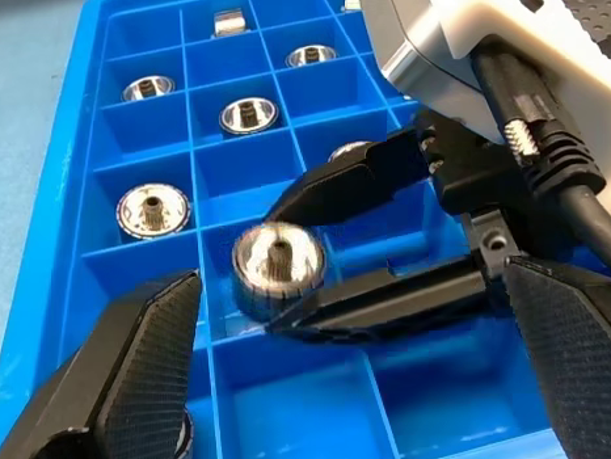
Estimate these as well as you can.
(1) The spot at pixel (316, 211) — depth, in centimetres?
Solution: 20.9 centimetres
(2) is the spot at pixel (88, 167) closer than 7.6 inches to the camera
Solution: No
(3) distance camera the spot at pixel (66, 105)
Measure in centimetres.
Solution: 26.6 centimetres
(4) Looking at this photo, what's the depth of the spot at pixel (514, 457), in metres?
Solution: 0.137 metres
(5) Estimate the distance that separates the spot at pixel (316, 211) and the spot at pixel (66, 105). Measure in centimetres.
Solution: 15.4 centimetres
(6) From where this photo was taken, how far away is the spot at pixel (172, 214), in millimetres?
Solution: 247 millimetres
